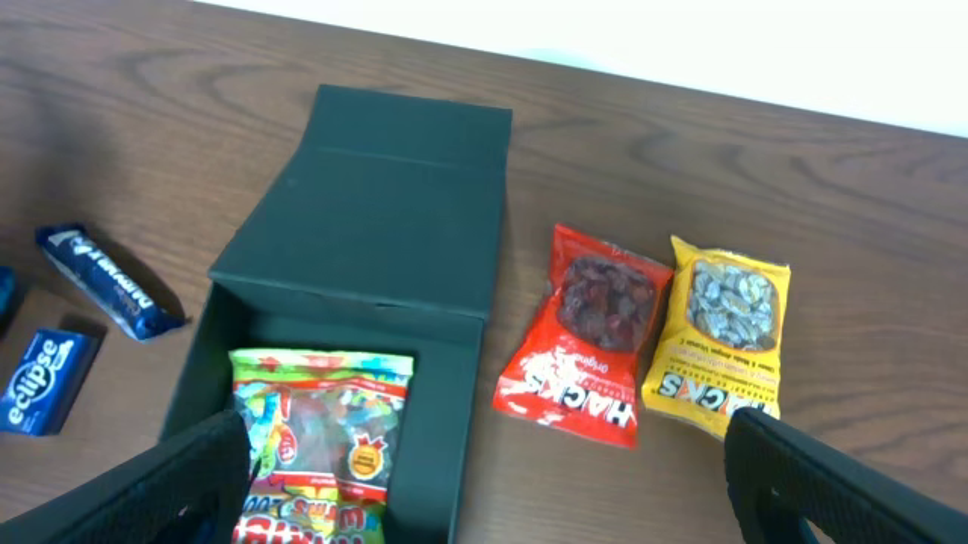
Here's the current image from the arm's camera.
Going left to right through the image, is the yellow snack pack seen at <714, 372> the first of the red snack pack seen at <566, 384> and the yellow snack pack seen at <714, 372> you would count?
No.
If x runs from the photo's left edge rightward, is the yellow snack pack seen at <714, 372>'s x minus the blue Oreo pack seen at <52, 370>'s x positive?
Yes.
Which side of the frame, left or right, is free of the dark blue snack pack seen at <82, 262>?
Right.
